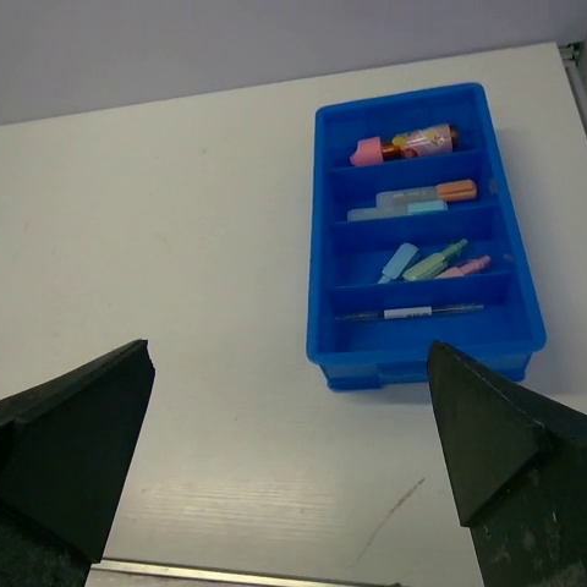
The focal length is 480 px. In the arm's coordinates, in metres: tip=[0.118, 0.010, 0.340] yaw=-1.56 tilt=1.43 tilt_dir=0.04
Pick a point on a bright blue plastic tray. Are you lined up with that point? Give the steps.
Bright blue plastic tray: pixel (376, 354)
Going straight down, the gripper lands at: (391, 505)
Gap right in the image ≈ 0.005 m (as if seen from straight overhead; perspective puts the point's pixel left of the landing spot)
Gap up in the image ≈ 0.109 m
Image right, in the arm's axes = (cos(yaw), sin(yaw)) = (cos(-1.56), sin(-1.56)) = (0.011, -1.000)
Image up, in the arm's axes = (-sin(yaw), cos(yaw)) = (1.000, 0.011)
Move = gap right × image right + gap up × image up = 0.005 × (0.011, -1.000) + 0.109 × (1.000, 0.011) = (0.109, -0.004) m
New position = tip + move = (0.118, 0.010) + (0.109, -0.004) = (0.227, 0.006) m
Distance to move = √(0.109² + (-0.004)²) = 0.109 m
Lined up (within 0.02 m)? 0.109 ≥ 0.02, so no
